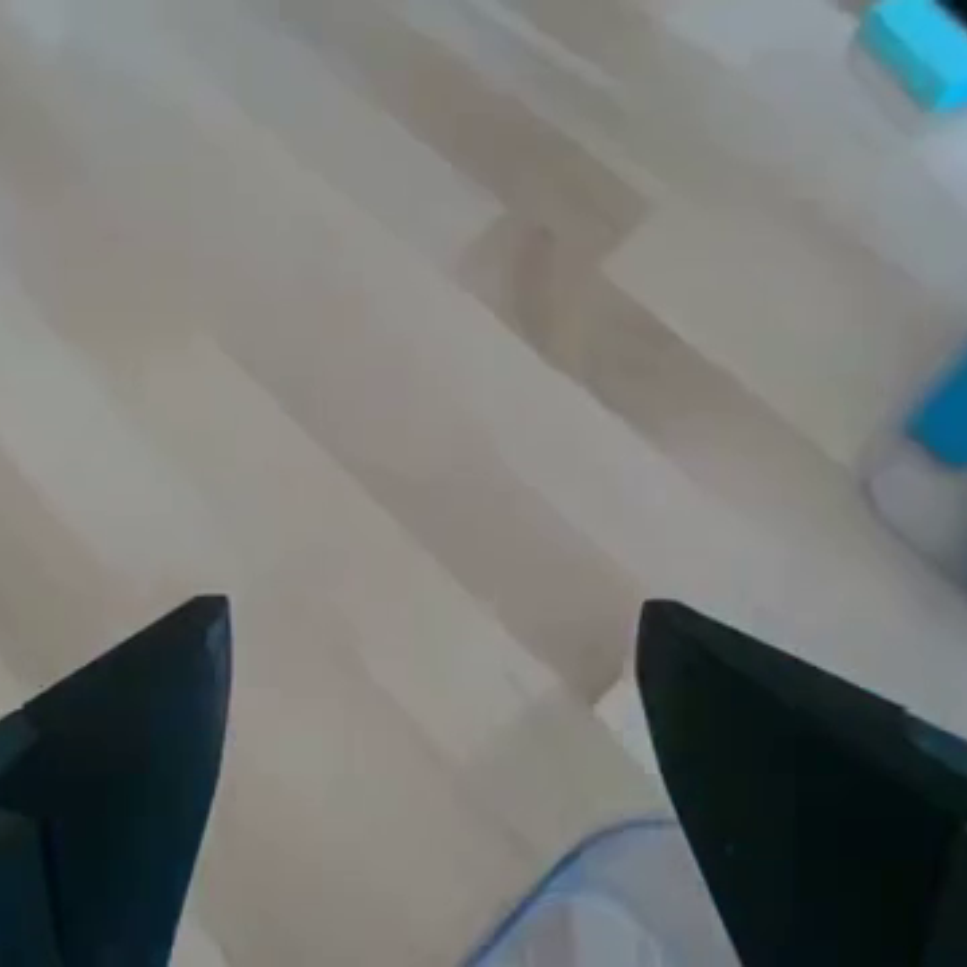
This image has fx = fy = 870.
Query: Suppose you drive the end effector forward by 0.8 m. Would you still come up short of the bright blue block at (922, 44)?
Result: nope
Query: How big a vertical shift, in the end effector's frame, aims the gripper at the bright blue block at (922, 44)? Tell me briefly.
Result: Around 0.107 m up, I think.
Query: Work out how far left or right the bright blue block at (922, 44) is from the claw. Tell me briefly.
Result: Estimate: 0.247 m right.
